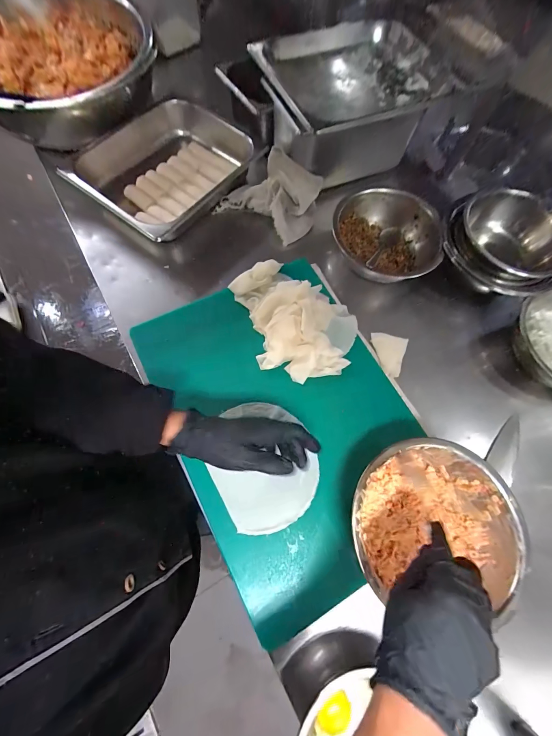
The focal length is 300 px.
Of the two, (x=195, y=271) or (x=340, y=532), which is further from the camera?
(x=195, y=271)

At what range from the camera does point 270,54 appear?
576 millimetres

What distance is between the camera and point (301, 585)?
1.280 ft

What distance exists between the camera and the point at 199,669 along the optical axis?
3.342 feet

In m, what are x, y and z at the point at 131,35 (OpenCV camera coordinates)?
(-0.321, -0.737, 0.660)

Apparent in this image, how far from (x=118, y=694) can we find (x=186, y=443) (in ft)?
0.831

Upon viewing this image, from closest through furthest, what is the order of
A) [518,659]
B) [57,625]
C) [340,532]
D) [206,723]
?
1. [57,625]
2. [340,532]
3. [518,659]
4. [206,723]

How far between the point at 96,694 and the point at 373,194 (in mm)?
805

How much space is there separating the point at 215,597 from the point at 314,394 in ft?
3.458

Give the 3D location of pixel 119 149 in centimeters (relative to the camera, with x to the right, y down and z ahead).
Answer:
(-34.4, -48.1, 65.5)

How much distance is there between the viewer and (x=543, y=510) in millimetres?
556

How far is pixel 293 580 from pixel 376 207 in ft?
2.202

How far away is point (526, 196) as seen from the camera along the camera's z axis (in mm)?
519

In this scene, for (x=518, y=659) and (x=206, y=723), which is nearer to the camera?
(x=518, y=659)

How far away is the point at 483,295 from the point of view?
1.883 ft

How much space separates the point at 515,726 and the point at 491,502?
0.271m

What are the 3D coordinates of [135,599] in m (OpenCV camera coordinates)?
(-0.150, 0.247, 0.317)

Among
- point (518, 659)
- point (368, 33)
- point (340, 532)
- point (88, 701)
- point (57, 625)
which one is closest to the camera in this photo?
point (57, 625)

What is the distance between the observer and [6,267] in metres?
1.458

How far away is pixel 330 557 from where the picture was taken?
0.402 meters

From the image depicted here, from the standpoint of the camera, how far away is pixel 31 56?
24.36 inches

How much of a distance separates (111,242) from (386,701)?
742 mm

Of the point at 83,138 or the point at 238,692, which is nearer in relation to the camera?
the point at 83,138
